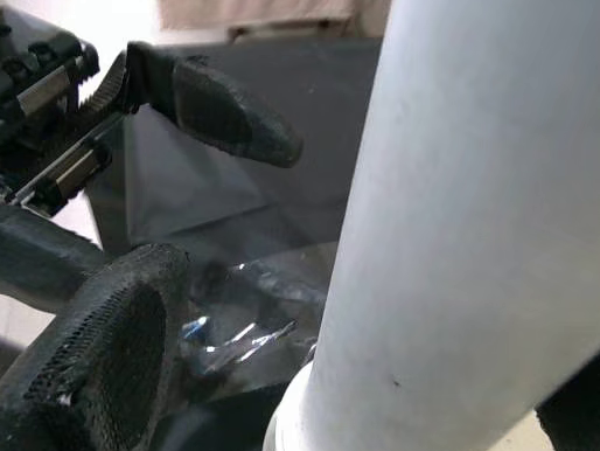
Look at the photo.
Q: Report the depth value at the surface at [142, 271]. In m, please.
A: 0.082 m
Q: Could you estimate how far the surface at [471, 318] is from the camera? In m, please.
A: 0.060 m
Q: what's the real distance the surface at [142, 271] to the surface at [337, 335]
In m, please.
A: 0.035 m
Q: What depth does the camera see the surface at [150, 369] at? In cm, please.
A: 8.0 cm
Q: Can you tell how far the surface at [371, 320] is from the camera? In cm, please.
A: 6.8 cm
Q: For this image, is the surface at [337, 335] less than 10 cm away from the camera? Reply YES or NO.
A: YES
